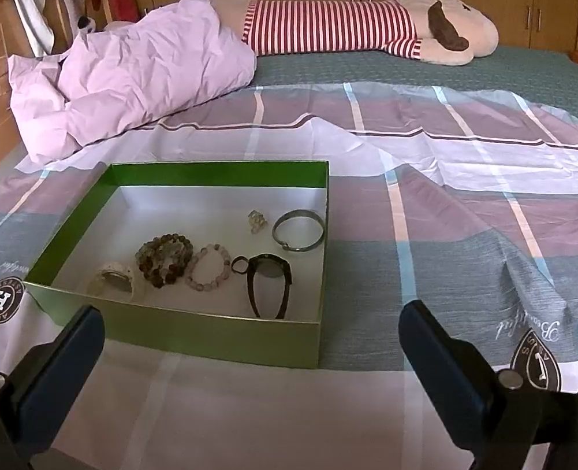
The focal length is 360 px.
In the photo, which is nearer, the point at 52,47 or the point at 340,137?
the point at 340,137

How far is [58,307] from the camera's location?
28.1cm

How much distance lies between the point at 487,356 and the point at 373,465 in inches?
5.39

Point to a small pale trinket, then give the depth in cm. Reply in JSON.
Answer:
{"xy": [256, 221], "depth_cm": 40.7}

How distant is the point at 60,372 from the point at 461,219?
402 mm

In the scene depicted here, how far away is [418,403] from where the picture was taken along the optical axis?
250 millimetres

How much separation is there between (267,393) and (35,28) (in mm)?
888

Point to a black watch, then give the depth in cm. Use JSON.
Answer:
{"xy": [269, 282], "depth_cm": 34.0}

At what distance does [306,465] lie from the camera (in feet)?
0.73

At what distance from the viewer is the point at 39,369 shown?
0.225 feet

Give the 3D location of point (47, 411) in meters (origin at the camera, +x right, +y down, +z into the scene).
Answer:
(-0.058, 0.046, 0.065)

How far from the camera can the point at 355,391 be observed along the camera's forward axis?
10.42 inches

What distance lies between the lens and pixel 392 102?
0.64m

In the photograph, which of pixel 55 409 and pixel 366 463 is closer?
pixel 55 409

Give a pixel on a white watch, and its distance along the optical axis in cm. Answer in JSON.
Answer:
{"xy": [116, 277], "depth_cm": 32.6}

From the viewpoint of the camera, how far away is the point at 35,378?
0.215 feet

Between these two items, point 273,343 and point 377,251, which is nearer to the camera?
point 273,343

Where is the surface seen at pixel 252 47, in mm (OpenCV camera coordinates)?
(-99, -548, 939)

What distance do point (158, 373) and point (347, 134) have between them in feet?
1.38

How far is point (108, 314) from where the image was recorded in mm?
267

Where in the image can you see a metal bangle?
[298, 228]

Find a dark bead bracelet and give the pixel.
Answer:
[166,256]

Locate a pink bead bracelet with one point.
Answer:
(207, 270)
